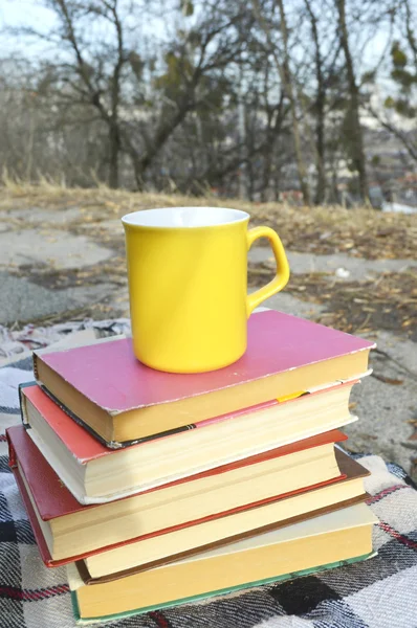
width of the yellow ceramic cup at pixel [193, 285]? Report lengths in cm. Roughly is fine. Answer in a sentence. I'd estimate 9cm.
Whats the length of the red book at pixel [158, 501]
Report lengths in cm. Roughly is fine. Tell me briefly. About 18cm.
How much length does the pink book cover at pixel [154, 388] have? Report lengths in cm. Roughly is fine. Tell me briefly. About 19cm.
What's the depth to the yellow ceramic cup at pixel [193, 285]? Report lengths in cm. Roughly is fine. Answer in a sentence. The depth is 55cm.
